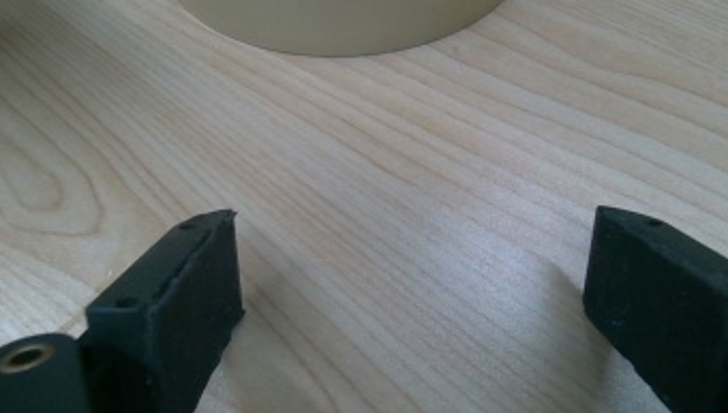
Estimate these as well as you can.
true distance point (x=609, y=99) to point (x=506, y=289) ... 67 mm
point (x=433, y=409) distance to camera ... 93 mm
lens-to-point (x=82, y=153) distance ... 124 mm
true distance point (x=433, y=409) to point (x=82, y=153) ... 109 mm
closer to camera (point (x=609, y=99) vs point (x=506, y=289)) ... point (x=506, y=289)
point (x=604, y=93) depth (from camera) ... 132 mm
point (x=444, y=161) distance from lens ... 121 mm
